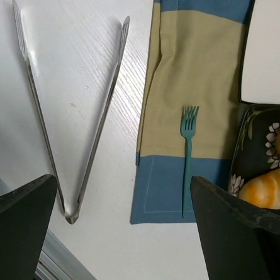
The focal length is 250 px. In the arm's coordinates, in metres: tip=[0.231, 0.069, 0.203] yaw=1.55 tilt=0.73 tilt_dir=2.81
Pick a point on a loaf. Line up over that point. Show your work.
Loaf: at (277, 187)
Going straight down, the gripper lands at: (89, 137)
Error right in the image ≈ 0.280 m
Error up in the image ≈ -0.080 m
Image right, in the arm's axes = (cos(yaw), sin(yaw)) = (cos(1.55), sin(1.55)) = (0.021, 1.000)
Image up, in the arm's axes = (-sin(yaw), cos(yaw)) = (-1.000, 0.021)
Move = error right × image right + error up × image up = 0.280 × (0.021, 1.000) + (-0.080) × (-1.000, 0.021) = (0.086, 0.278) m
Goal = tip + move = (0.231, 0.069) + (0.086, 0.278) = (0.317, 0.347) m
Distance to move = √(0.086² + 0.278²) = 0.291 m
Already lined up (within 0.02 m)? 0.291 ≥ 0.02, so no
